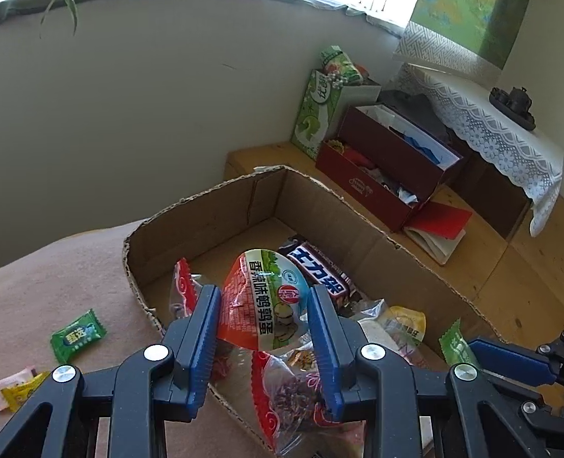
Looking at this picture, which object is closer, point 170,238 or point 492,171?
point 170,238

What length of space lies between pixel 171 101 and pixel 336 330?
25.30 inches

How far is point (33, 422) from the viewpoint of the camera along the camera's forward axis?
0.04 metres

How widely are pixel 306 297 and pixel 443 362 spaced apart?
19.7cm

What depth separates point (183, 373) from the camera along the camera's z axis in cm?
7.3

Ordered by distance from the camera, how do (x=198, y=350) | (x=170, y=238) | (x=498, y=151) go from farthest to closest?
(x=498, y=151) → (x=170, y=238) → (x=198, y=350)

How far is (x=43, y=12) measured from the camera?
30.2cm

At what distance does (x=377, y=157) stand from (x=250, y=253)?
72.5cm

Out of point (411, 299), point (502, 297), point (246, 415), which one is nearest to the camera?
point (246, 415)

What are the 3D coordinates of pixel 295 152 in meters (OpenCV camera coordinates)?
(0.041, -0.223, 0.897)

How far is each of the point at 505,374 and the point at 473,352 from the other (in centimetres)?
2.5

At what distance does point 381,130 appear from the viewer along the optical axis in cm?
72.9

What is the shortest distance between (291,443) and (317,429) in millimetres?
60

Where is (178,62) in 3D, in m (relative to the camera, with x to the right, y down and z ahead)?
(-0.208, -0.335, 0.545)

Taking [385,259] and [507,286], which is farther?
[507,286]

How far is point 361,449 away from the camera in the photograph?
14.6cm

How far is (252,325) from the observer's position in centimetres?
10.8

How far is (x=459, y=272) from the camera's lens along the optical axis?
709 millimetres

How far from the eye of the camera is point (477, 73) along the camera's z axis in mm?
1322

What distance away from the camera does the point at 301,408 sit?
129 mm

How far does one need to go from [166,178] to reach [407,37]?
2.864 ft

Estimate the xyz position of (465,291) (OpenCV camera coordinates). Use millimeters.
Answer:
(454, 158, 667)

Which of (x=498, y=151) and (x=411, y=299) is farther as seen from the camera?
(x=498, y=151)
